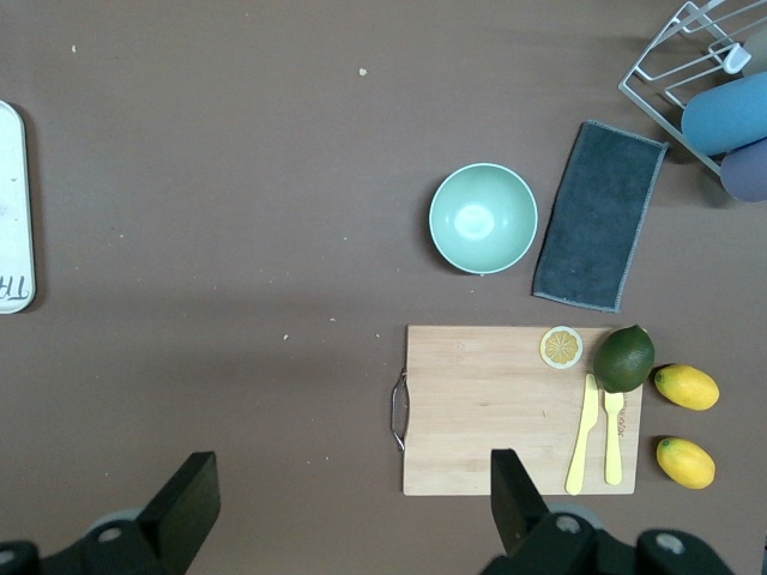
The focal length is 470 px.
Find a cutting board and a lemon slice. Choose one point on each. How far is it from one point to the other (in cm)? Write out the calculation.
Cutting board: at (483, 389), depth ≈ 62.5 cm
Lemon slice: at (560, 344), depth ≈ 62.2 cm
Offset across the image ≈ 12.0 cm
Depth offset = 62.5 − 62.2 = 0.3 cm
Total distance = √(offset across the image² + depth offset²) = √(12.0² + 0.3²) = 12.0 cm
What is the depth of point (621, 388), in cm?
57.8
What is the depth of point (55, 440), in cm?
61.3
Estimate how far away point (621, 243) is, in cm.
62.0
